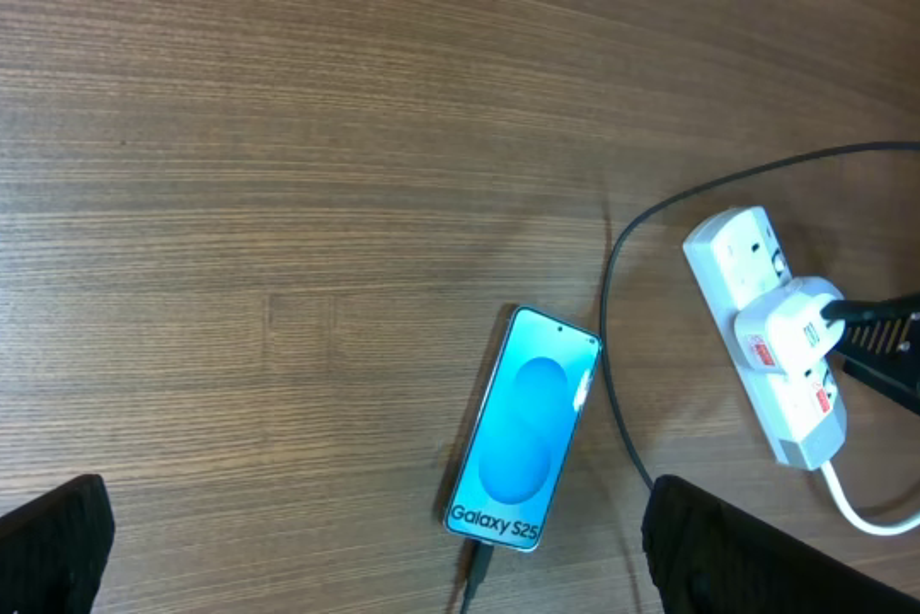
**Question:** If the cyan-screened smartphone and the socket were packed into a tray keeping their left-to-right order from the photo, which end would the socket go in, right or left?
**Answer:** right

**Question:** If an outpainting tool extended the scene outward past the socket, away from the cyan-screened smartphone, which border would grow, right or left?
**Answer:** right

